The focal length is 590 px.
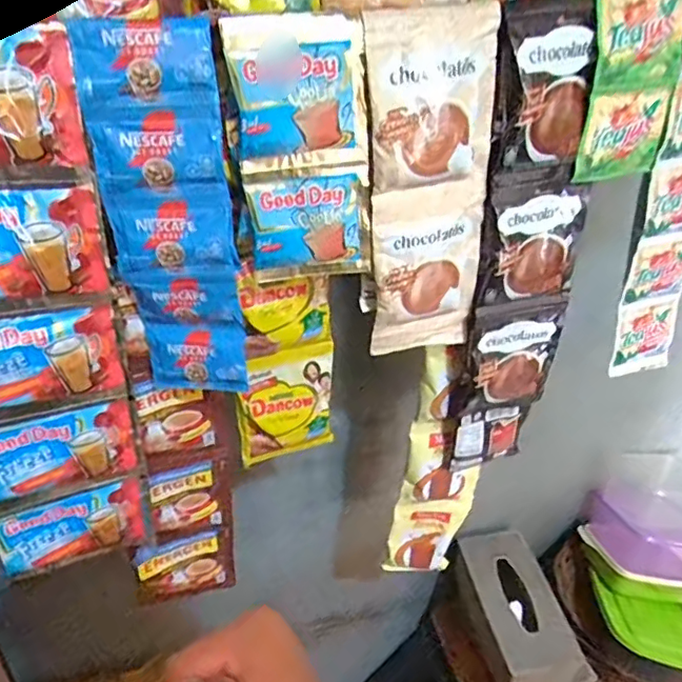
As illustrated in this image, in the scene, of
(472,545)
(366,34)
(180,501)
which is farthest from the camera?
(472,545)

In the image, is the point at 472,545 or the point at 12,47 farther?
the point at 472,545

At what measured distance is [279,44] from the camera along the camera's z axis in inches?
14.06

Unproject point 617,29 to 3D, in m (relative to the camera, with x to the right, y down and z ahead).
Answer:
(0.192, -0.216, 0.409)

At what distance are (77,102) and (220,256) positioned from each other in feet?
0.40

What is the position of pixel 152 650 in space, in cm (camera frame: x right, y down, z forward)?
(-28.3, 46.5, 87.4)

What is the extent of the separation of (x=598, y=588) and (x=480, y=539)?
0.742 feet

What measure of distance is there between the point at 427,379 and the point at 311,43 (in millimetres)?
335

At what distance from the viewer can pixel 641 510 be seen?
1078 millimetres

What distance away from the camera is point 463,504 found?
695 millimetres

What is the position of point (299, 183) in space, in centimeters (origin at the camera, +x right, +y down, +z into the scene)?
(-2.8, -10.8, 40.3)

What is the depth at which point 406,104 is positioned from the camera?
394mm

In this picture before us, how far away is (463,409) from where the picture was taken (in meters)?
0.59

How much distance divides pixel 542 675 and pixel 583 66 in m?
0.80

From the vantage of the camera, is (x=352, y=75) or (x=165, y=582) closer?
(x=352, y=75)

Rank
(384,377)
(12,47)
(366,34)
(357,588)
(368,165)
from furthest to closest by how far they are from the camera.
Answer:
(357,588) → (384,377) → (368,165) → (366,34) → (12,47)

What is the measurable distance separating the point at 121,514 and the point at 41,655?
464 mm

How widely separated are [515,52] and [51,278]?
34.4cm

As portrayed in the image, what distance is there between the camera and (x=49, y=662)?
81.9 centimetres

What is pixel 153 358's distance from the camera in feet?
1.52

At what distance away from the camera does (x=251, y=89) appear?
1.191 ft

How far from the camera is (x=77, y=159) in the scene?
0.36 m

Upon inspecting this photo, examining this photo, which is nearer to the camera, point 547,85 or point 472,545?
point 547,85
